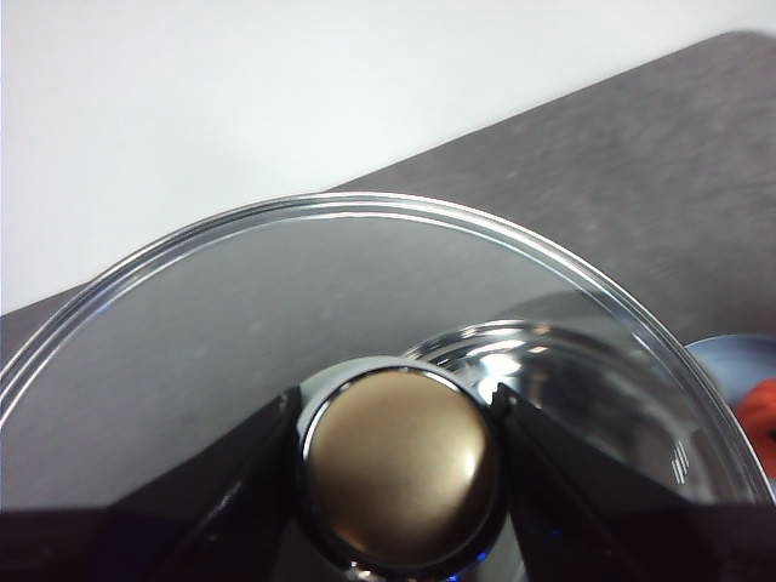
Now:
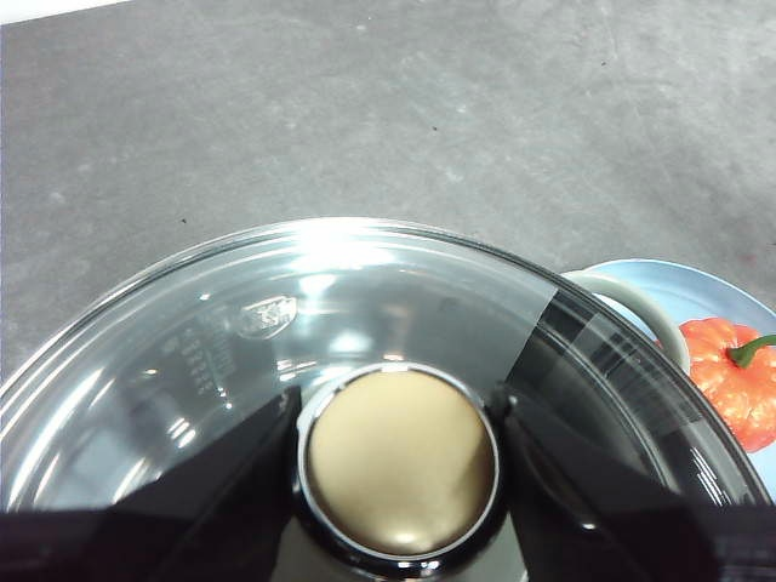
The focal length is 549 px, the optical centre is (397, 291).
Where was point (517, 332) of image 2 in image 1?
[603, 380]
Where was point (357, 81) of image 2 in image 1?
[510, 215]
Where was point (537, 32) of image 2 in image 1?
[656, 156]
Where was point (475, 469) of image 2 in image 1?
moved
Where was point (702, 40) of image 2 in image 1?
out of view
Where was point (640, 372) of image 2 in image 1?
[673, 400]
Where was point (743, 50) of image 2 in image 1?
out of view
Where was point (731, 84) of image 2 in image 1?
out of view
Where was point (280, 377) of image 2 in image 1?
hidden
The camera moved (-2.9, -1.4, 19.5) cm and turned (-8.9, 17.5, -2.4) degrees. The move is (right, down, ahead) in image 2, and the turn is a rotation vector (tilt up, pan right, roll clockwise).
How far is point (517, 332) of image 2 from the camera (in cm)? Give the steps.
Same point in image 1: (603, 380)
Lens distortion: small
With the camera's turn undone = (603, 380) rotated by (8.9, -17.5, 2.4) degrees = (423, 295)
Disparity in x = 423 - 517 = -94 px
Pixels from centre = 423 - 397 = 26 px
Depth = (focal length * move right - pixels from centre * move ahead) / disparity = (549 * (-2.9) - 26 * 19.5) / (-94) = (-1592.1 - 507) / (-94) = -2099.1 / (-94) = 22.3 cm
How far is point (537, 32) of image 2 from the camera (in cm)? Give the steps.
Same point in image 1: (656, 156)
Lens distortion: small
With the camera's turn undone = (656, 156) rotated by (8.9, -17.5, 2.4) degrees = (486, 85)
Disparity in y = 85 - 32 = 53 px
Pixels from centre = 85 - 291 = -206 px
Depth = (focal length * move down - pixels from centre * move ahead) / disparity = (549 * (-1.4) - (-206) * 19.5) / 53 = (-768.6 - (-4017)) / 53 = 3248.4 / 53 = 61.3 cm
